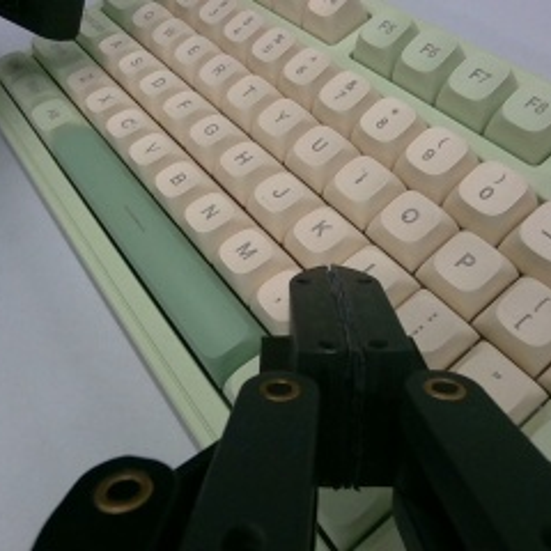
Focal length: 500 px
- How wide do my fingers need to spread to hold the spacebar at (221, 331) (centimetres)? Return JSON.
- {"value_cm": 1.7}
- Compare the spacebar at (221, 331) with the keyboard at (255, 141): which one is closer to the camera? Return JSON.
- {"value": "spacebar"}
